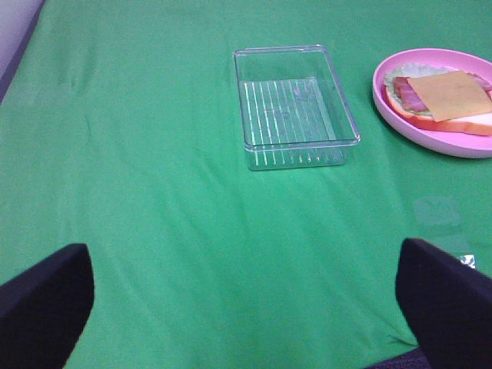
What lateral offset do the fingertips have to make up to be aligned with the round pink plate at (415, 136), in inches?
8.6 inches right to line up with the round pink plate at (415, 136).

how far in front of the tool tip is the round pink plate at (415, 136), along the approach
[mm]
352 millimeters.

